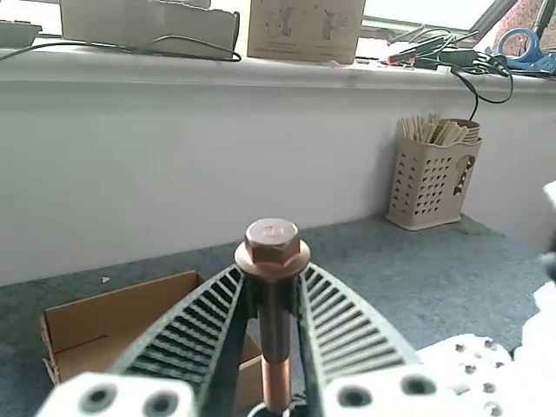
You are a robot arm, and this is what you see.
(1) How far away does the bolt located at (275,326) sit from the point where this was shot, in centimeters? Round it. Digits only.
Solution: 12
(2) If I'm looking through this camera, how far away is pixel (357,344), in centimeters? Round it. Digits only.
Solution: 9
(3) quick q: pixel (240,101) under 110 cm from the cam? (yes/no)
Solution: yes
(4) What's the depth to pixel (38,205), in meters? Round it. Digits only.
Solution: 0.45
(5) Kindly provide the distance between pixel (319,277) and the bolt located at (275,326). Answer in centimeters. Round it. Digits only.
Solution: 2
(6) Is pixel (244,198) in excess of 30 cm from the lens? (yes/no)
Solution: yes
